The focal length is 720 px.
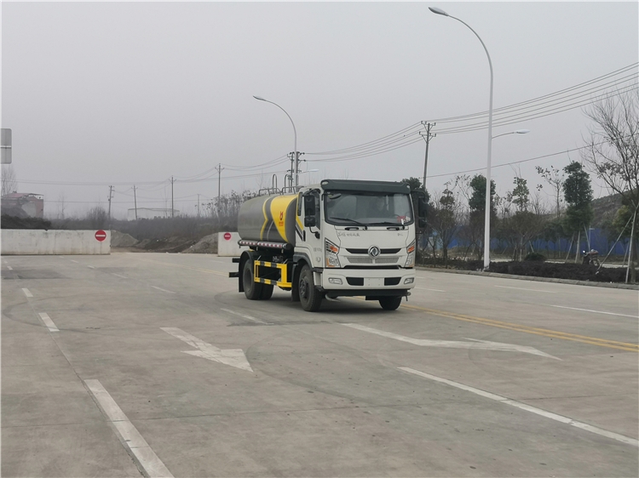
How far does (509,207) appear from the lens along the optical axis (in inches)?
2013

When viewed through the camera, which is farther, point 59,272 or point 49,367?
point 59,272

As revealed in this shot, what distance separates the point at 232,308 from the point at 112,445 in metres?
11.0

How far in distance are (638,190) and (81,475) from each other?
2552 cm

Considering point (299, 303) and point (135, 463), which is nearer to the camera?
point (135, 463)

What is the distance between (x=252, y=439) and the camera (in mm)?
6008

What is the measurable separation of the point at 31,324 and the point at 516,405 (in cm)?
972

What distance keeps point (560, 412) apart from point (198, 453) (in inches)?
142

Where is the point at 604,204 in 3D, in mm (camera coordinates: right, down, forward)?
(29331, -3551, 73875)

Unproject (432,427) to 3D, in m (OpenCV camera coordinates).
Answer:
(1.01, 1.69, 6.45)

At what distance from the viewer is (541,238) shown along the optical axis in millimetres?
56344

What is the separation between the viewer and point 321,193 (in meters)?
15.4

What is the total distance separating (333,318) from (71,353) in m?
5.93

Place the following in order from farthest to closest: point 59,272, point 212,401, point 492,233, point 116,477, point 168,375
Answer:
point 492,233
point 59,272
point 168,375
point 212,401
point 116,477

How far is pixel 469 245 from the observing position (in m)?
45.2

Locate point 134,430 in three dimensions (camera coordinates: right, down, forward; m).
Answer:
(-1.60, 1.66, 6.21)

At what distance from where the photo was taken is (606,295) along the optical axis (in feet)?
70.0

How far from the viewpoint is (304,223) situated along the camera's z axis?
1534cm

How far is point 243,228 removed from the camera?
20375mm

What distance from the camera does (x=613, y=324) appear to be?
554 inches

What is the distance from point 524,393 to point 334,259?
7.46m

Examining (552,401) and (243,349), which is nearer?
(552,401)

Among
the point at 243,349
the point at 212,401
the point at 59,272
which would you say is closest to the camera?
the point at 212,401
